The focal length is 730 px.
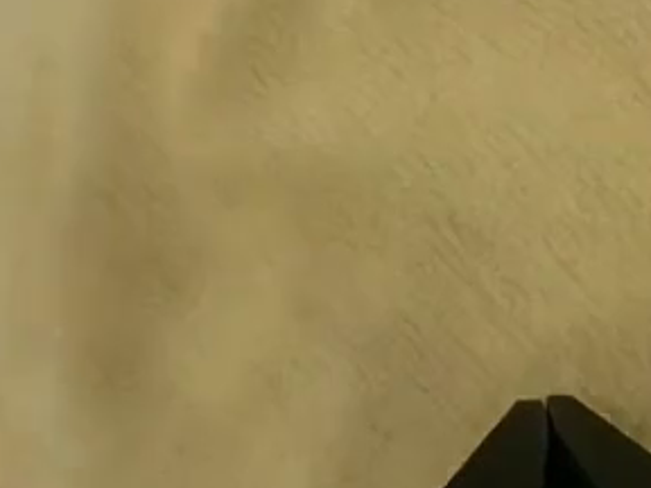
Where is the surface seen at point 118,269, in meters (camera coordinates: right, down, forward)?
(-0.039, 0.005, 0.153)

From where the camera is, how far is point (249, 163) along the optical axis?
14.1cm

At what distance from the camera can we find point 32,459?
6.28 inches

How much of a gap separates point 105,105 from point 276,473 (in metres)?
0.079

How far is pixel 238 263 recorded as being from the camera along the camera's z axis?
0.461ft

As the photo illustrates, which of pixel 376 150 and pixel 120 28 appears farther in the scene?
pixel 120 28

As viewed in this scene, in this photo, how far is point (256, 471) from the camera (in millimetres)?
136

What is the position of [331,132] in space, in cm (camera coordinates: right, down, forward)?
(0.2, -2.0, 13.3)

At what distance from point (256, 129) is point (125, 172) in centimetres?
3.0

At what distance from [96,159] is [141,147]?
1.1 centimetres

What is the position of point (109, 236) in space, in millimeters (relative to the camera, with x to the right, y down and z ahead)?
(-41, -1, 154)

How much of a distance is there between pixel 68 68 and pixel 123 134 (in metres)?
0.019

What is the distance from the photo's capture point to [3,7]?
169 mm

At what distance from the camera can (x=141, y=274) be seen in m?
0.150

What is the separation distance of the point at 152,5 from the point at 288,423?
0.084 metres

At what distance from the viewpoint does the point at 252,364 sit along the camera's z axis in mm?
138

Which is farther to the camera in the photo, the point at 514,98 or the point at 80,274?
the point at 80,274

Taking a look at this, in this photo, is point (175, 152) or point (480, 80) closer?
point (480, 80)

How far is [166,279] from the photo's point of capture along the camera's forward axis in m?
0.147

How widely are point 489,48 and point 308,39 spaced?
34mm

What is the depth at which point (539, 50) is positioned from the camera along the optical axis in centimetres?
11.7
